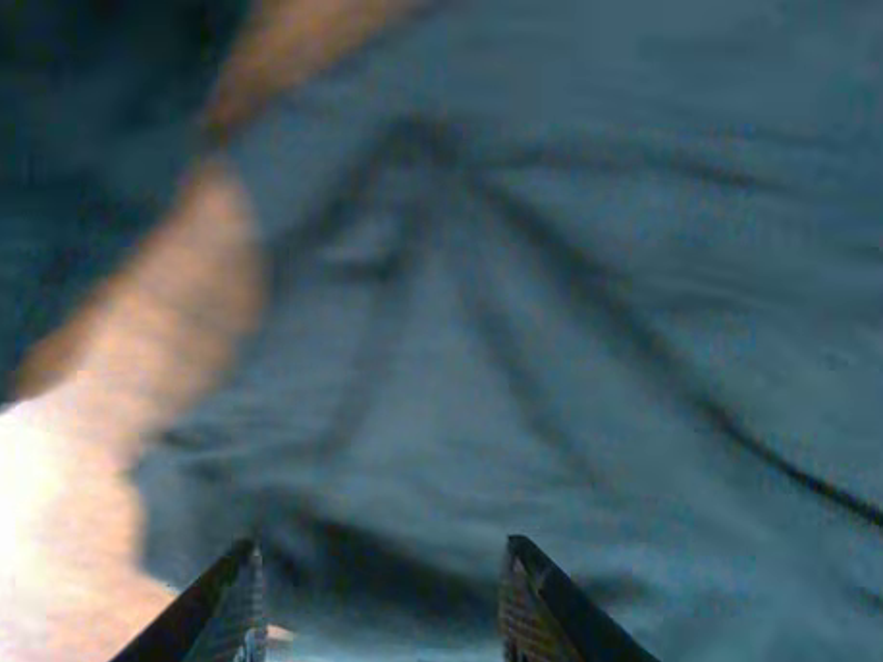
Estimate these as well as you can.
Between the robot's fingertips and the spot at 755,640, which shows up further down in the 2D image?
The spot at 755,640
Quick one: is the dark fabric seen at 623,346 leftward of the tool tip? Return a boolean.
False
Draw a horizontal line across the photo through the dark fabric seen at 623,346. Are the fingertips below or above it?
Below
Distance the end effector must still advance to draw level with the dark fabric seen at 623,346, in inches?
5.2
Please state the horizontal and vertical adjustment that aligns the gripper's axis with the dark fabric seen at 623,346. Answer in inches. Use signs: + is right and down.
3.3, 1.0
